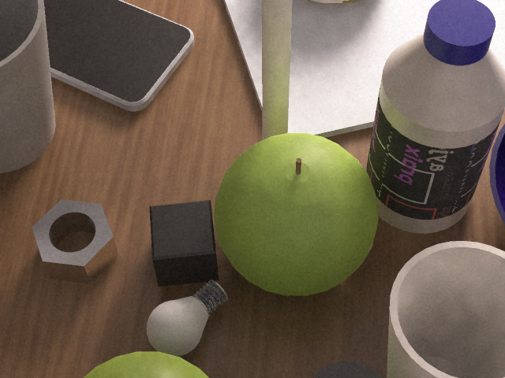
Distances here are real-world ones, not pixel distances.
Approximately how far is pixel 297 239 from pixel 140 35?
21.2 centimetres

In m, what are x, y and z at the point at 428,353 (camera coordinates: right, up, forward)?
(0.089, -0.083, 0.451)

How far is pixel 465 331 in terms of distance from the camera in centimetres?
42.7

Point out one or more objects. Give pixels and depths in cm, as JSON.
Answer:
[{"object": "nut", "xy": [69, 224], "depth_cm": 49.1}, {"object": "bulb", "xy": [183, 320], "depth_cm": 44.1}]

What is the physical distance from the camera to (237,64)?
565 millimetres

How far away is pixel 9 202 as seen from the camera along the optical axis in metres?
0.511

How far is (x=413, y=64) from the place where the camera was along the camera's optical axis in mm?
416

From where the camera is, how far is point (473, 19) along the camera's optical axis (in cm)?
39.9

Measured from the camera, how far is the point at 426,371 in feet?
1.144

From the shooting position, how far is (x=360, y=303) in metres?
0.474

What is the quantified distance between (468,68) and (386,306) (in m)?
0.137

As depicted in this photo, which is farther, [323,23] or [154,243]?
[323,23]

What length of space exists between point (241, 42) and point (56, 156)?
0.448ft

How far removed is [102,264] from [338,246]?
13.4 cm

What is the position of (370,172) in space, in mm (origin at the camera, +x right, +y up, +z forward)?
(64, 9, 489)

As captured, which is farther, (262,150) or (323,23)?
(323,23)

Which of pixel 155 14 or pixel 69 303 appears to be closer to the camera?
pixel 69 303

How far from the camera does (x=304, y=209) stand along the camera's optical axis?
1.376 ft
